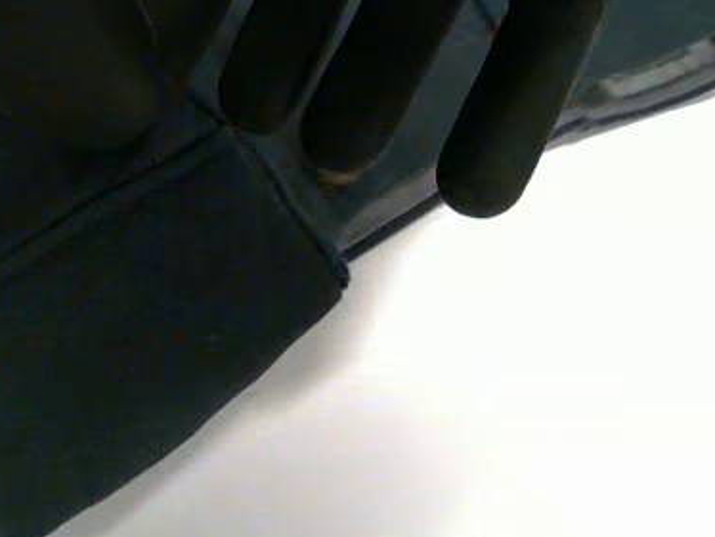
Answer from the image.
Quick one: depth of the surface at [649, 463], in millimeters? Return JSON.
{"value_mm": 267}
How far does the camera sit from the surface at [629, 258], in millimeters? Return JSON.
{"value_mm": 288}
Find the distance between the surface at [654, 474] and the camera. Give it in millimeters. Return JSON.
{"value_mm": 267}
